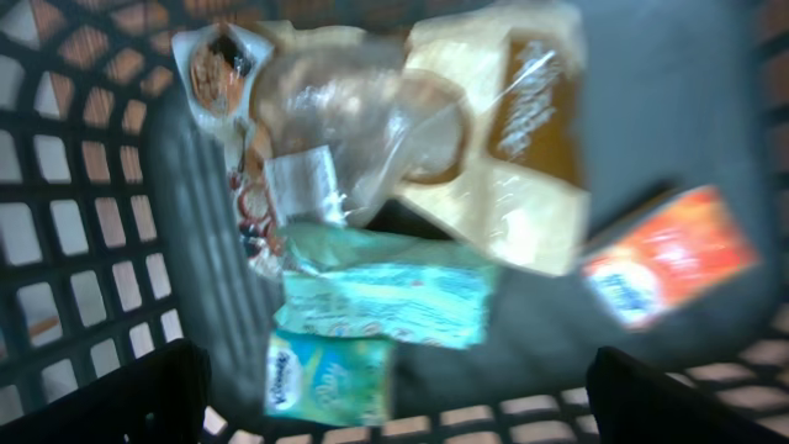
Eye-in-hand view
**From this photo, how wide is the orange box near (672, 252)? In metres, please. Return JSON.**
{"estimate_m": 0.055}

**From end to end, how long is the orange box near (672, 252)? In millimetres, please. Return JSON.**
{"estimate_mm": 89}

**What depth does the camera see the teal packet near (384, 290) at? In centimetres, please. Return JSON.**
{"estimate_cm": 22.6}

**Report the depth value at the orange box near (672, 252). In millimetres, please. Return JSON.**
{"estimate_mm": 223}

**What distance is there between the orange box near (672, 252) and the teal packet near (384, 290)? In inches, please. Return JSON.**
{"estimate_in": 6.5}

